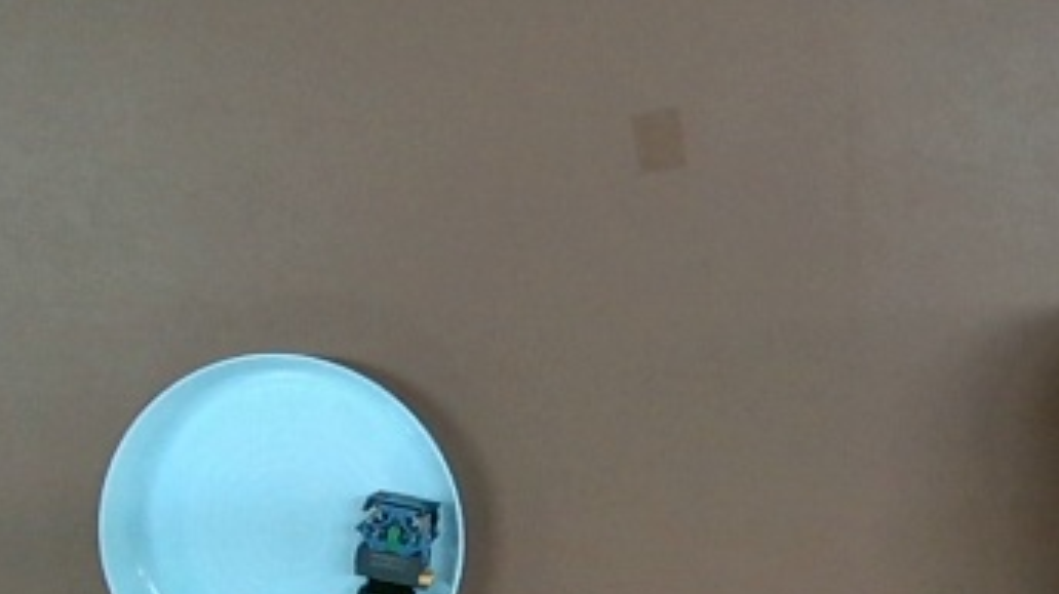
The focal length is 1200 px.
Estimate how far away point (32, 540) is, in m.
0.617
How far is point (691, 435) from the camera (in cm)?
60.8
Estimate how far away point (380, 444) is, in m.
0.607
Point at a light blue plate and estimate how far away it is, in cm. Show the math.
Position in the image: (244, 475)
Edge pixels: (100, 533), (463, 533)
Size in pixels = 463 − 100 = 363 px
Real size ≈ 18.5 cm
Distance = focal length × real size ÷ size in pixels = 1200 × 18.5 ÷ 363 = 61.2 cm
